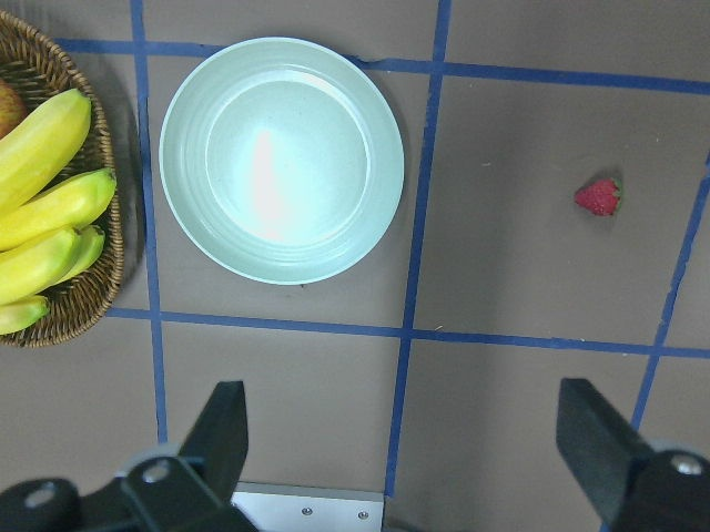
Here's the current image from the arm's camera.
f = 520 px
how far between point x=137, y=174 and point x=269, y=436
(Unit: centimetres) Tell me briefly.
Looks like 28.4 centimetres.
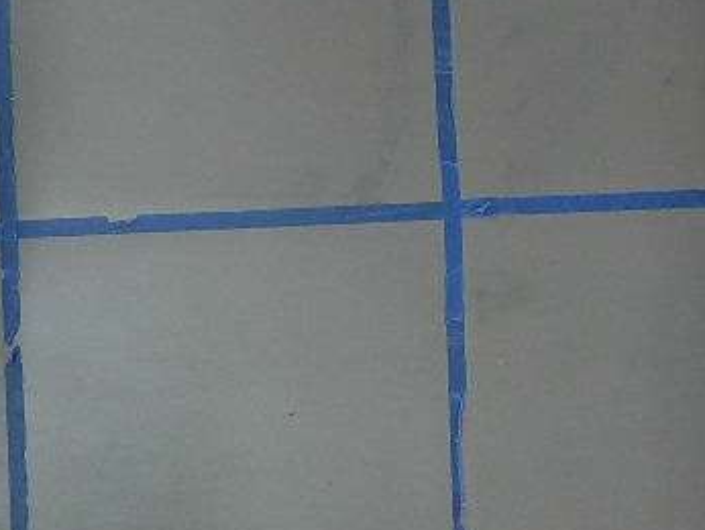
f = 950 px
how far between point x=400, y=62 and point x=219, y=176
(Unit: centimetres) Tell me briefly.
Looks like 11.8 centimetres.
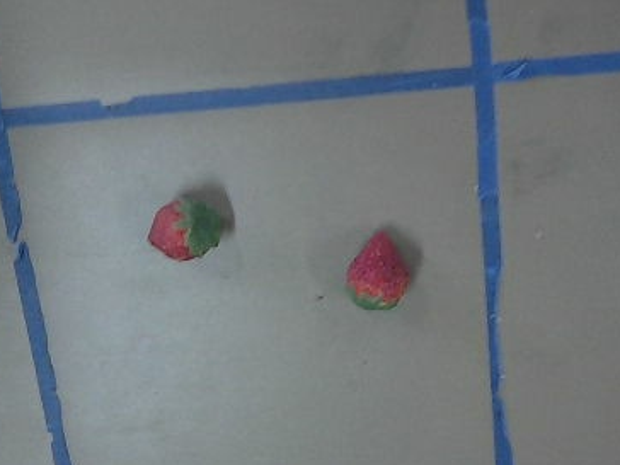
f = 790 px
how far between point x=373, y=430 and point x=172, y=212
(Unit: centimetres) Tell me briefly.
Looks like 16.4 centimetres.
